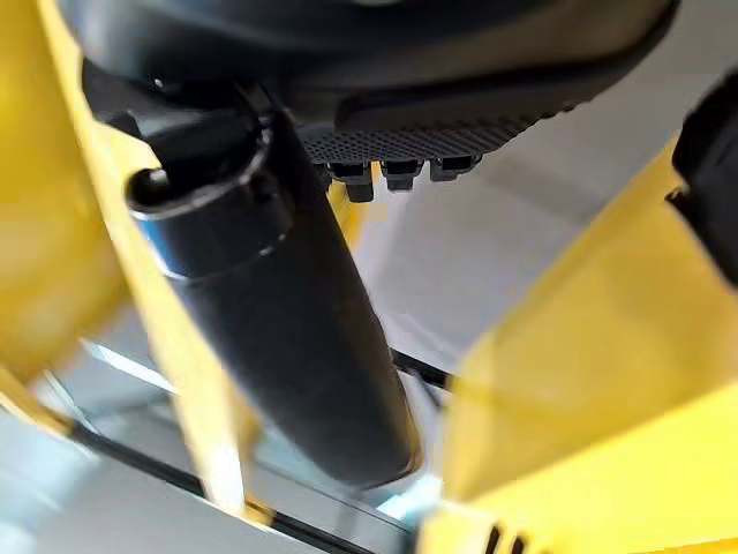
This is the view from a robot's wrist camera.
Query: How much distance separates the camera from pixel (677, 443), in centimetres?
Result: Looks like 16.1 cm.
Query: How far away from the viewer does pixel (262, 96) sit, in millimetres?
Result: It's roughly 47 mm from the lens.
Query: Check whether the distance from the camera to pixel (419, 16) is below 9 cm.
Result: Yes
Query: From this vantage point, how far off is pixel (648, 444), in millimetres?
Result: I'd say 167 mm.
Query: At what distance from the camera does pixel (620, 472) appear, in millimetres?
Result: Its depth is about 185 mm.
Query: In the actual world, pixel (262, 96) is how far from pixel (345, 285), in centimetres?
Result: roughly 3.3 cm
